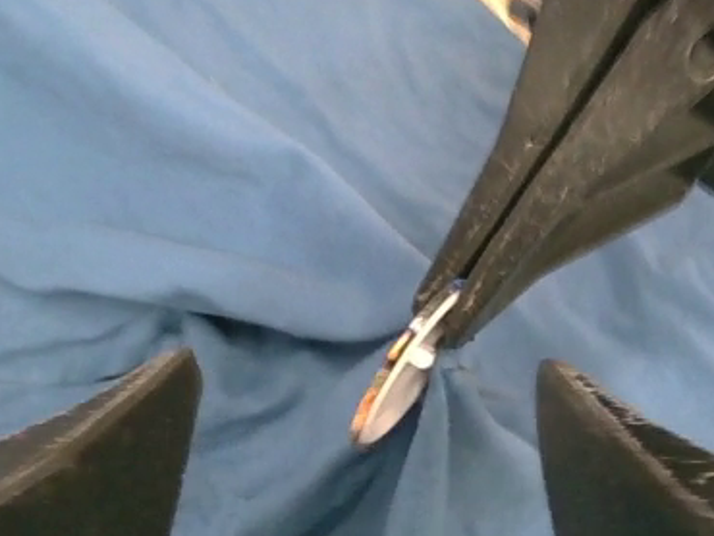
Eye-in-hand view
<question>Find the distance between the surface at (359, 162) and the surface at (595, 112).
A: 15 cm B: 23 cm</question>
<answer>B</answer>
<question>Find the distance between the surface at (124, 191) and the surface at (219, 425).
A: 19 cm B: 7 cm C: 30 cm D: 12 cm</question>
<answer>D</answer>
<question>Find the distance between the surface at (512, 344) and the surface at (494, 332). [centimetres] No need to be exact.</question>
<answer>1 cm</answer>
<question>Which is closer: the surface at (228, 421), the surface at (124, 191)?
A: the surface at (124, 191) B: the surface at (228, 421)</question>
<answer>B</answer>
<question>Need to know how much deeper the surface at (219, 425) is than the surface at (595, 112).
A: 14 cm B: 24 cm</question>
<answer>A</answer>
<question>How far off is the surface at (359, 162) from whoever took this picture?
A: 53 cm B: 37 cm</question>
<answer>B</answer>
